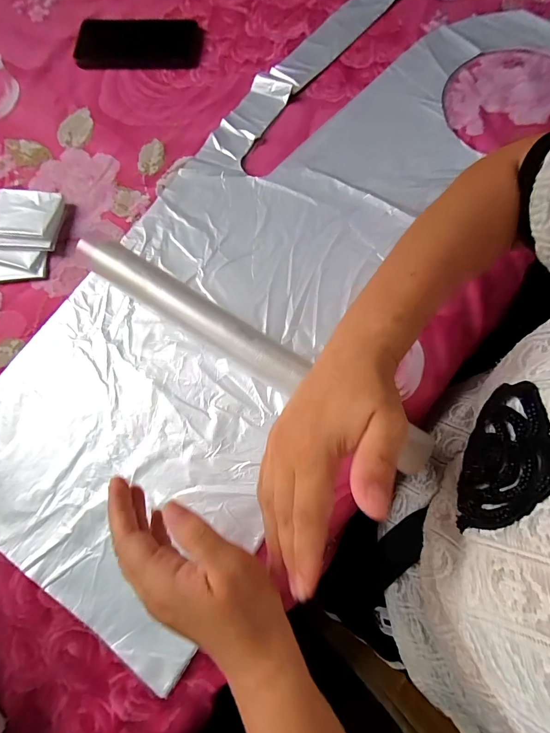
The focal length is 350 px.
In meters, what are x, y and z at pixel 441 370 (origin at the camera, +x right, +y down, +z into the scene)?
(0.160, 0.005, 0.343)

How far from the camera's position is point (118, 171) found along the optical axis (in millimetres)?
415

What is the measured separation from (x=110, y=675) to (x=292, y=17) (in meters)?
0.758

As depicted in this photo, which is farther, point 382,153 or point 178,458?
point 382,153

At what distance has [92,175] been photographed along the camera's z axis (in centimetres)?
41.6

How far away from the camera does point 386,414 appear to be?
0.583ft

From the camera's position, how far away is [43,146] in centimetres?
42.8

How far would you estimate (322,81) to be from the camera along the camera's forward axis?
0.452 metres

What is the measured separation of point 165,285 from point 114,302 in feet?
0.223

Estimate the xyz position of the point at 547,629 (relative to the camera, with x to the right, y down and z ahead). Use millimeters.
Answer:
(120, 117, 155)

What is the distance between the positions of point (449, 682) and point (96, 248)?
1.654 feet

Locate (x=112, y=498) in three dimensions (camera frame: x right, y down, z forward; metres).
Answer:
(-0.104, 0.085, 0.216)

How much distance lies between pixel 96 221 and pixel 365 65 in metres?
0.390

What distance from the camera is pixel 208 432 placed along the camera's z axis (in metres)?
0.324

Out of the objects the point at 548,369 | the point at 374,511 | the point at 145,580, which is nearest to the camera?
the point at 374,511

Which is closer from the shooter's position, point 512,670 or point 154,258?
point 512,670

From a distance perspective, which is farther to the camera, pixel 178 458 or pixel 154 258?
pixel 154 258

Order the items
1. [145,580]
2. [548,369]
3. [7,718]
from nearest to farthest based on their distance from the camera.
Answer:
[145,580] → [548,369] → [7,718]

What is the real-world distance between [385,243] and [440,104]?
0.671 feet

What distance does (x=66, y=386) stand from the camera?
0.338m

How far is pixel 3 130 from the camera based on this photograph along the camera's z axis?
43.7cm

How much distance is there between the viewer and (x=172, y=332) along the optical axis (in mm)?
350

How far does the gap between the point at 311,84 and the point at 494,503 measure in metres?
0.507
